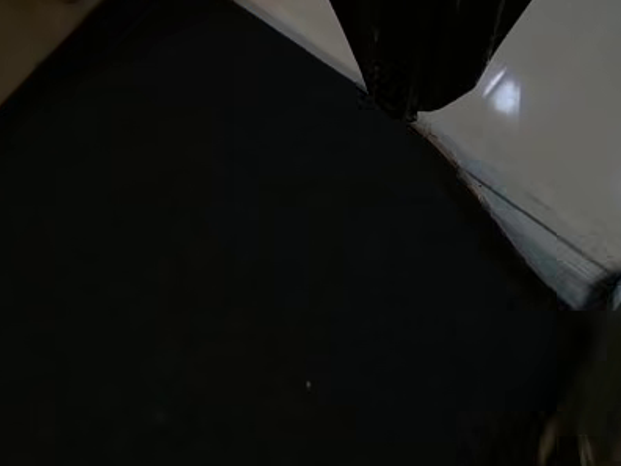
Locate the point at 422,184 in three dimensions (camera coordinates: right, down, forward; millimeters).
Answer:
(115, -50, 628)

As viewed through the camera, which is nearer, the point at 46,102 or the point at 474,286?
the point at 474,286

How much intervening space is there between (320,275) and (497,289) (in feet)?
0.567

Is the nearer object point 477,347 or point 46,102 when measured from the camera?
point 477,347

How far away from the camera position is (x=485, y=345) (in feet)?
1.873

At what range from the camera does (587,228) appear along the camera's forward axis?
57.4cm

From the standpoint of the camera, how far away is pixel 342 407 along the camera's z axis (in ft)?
1.938

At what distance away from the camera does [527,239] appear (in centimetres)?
59.1

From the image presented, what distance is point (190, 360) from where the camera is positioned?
640 millimetres

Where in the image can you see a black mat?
(168, 327)

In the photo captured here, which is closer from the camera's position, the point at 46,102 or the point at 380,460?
the point at 380,460

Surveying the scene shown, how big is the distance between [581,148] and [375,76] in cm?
57.0

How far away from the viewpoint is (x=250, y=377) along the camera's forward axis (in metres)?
0.620

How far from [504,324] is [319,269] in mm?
186

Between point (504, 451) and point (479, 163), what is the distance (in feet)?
0.885

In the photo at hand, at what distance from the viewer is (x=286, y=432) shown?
1.963 feet

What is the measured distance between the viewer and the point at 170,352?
64.7 cm

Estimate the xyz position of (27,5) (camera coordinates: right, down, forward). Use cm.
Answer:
(-39.8, -32.1, 88.4)
